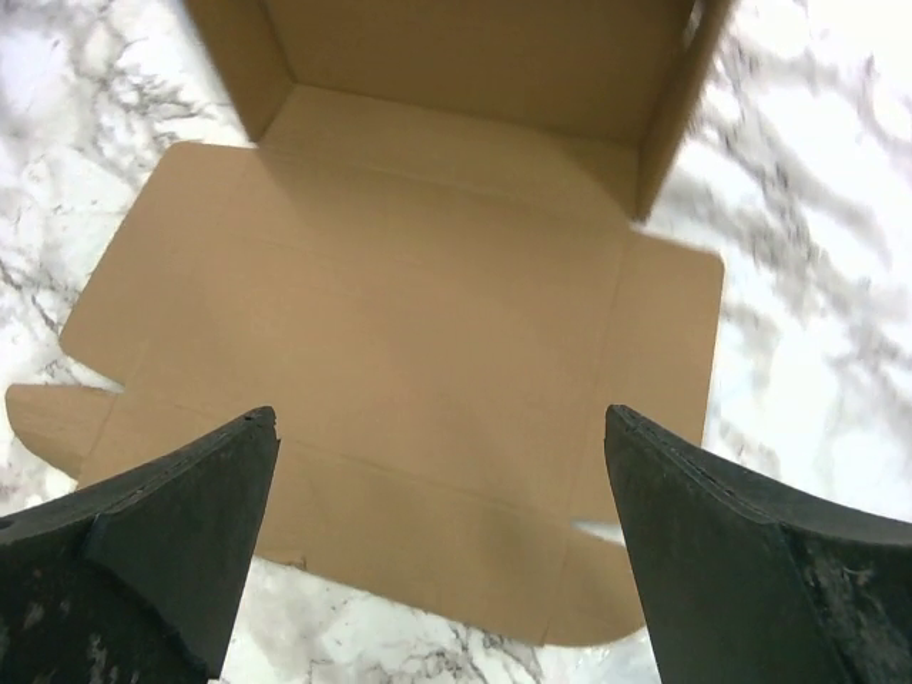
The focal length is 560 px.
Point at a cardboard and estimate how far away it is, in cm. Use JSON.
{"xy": [419, 274], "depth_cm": 33.7}
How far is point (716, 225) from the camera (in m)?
0.340
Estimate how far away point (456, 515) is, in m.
0.288
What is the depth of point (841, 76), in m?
0.374
